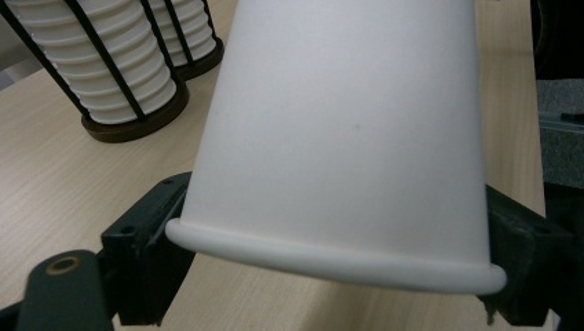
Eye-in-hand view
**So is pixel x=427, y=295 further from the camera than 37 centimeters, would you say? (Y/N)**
N

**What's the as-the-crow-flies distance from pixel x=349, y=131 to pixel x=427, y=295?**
approx. 12.7 centimeters

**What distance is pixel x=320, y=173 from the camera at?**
approx. 6.0 centimeters

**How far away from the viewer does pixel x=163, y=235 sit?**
approx. 7.2 centimeters

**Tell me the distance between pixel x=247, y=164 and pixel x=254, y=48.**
approx. 2.8 centimeters

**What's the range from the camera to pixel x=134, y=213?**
approx. 7.4 centimeters

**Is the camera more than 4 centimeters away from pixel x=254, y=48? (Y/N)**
Y

